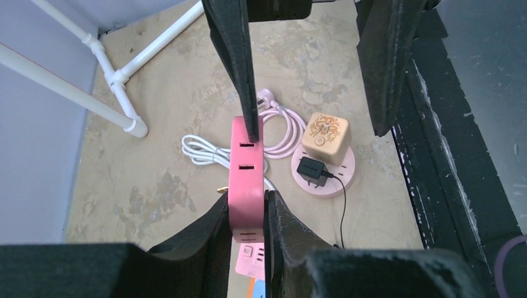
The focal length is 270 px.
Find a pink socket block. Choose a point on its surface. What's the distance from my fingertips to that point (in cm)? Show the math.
Where the fingertips would meet: at (253, 195), depth ≈ 14.8 cm
Pink socket block: at (246, 172), depth ≈ 12.6 cm
Forward = object depth - fingertip depth = 12.6 - 14.8 = -2.2 cm
Right of the fingertips ≈ -0.2 cm
Down from the fingertips ≈ -1.4 cm
Total distance = √(forward² + right² + down²) = √((-2.2)² + (-0.2)² + (-1.4)²) = 2.6 cm
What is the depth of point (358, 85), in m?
0.48
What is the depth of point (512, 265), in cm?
32.2
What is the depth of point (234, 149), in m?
0.13
